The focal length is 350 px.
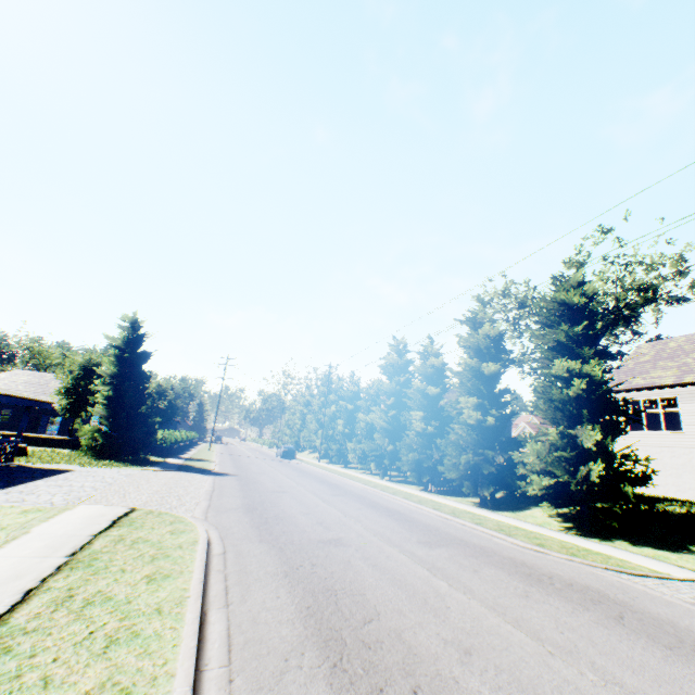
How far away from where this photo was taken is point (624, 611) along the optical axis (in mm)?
6090

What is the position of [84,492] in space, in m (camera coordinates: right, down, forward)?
(-8.66, 4.77, 11.42)

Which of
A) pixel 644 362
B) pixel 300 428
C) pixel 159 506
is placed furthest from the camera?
pixel 300 428

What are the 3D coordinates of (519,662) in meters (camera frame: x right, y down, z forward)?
(2.09, 3.83, 4.22)

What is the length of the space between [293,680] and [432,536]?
25.3ft

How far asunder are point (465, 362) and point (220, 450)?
40.5 metres

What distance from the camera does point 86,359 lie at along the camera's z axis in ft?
93.0

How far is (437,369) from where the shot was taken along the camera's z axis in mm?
25500

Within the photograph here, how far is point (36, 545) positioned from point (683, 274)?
154 ft

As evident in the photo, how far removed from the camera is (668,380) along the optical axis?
19.9 m

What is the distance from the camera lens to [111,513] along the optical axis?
346 inches

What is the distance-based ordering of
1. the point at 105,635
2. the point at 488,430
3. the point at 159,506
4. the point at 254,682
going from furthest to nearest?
the point at 488,430 → the point at 159,506 → the point at 105,635 → the point at 254,682

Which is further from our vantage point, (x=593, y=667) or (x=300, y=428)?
(x=300, y=428)

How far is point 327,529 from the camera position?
980 cm

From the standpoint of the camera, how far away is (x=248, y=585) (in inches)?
222

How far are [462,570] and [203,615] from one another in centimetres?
532

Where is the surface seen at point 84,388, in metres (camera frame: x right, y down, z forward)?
(-21.49, 3.32, 28.36)

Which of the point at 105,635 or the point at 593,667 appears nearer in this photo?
the point at 105,635

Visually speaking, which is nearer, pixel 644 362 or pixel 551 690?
pixel 551 690

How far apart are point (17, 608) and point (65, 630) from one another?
881 mm

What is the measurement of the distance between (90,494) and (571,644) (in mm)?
13062

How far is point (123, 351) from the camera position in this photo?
964 inches

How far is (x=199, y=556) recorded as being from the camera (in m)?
6.40
